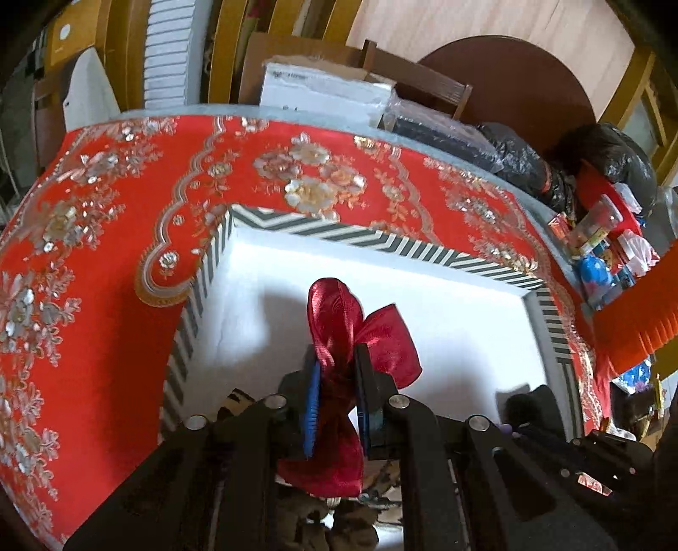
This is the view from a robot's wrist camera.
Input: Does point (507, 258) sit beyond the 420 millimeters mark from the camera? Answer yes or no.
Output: No
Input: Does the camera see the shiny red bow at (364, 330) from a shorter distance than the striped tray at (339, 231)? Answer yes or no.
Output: Yes
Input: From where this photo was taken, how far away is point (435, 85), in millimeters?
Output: The depth is 611 millimeters.
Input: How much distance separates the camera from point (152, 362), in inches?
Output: The camera is 4.9 inches from point (152, 362).
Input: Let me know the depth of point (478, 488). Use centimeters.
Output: Somewhere near 4.4 centimeters.
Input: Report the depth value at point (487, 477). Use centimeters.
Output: About 4.3 centimeters from the camera.
